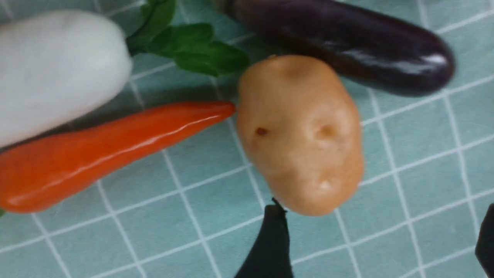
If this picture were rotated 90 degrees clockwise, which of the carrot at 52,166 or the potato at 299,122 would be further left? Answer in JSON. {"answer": "the carrot"}
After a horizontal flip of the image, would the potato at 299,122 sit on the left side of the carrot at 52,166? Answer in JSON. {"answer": "yes"}
